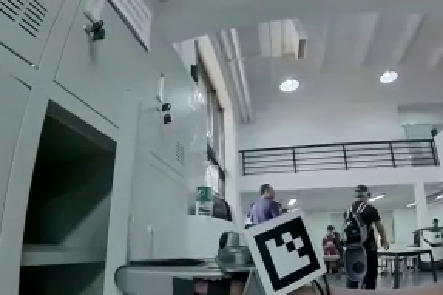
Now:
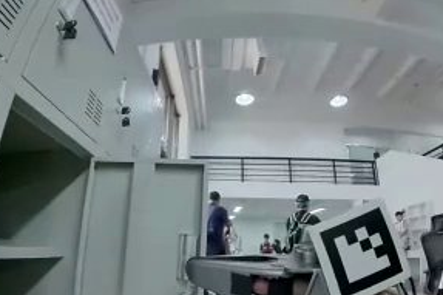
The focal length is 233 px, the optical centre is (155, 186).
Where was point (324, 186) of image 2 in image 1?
[382, 171]
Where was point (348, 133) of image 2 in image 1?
[402, 111]
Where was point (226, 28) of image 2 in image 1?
[257, 12]
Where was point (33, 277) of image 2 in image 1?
[82, 282]
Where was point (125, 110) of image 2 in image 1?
[165, 107]
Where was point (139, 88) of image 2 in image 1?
[178, 86]
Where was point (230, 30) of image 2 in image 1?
[262, 13]
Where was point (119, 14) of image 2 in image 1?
[148, 12]
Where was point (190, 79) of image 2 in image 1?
[230, 71]
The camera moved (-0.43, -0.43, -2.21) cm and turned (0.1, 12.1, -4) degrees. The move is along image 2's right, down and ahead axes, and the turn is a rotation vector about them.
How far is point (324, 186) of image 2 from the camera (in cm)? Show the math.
Match in image 1: (382, 171)
Lens distortion: too large to triangulate
Depth by eye ≈ 560.7 cm
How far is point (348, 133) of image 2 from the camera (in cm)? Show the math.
Match in image 1: (402, 111)
Lens distortion: too large to triangulate
Depth by eye ≈ 544.0 cm
